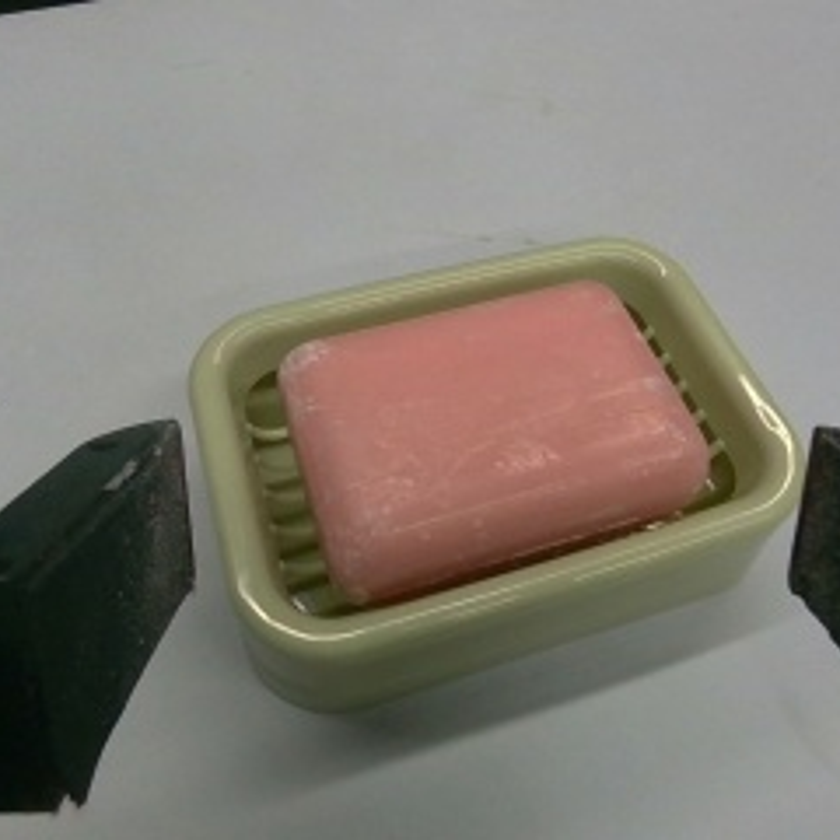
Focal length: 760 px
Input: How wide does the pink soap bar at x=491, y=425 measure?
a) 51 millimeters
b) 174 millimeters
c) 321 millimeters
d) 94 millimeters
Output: a
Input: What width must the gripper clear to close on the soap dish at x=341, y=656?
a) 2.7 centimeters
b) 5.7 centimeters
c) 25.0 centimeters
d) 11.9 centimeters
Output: d
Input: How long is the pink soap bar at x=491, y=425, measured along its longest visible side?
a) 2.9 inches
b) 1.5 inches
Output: a
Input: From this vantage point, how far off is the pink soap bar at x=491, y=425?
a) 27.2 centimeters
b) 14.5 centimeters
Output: b
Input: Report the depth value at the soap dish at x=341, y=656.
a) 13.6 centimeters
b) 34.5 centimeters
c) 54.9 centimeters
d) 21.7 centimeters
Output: a
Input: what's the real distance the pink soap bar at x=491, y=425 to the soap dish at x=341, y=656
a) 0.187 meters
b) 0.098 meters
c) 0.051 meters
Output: c
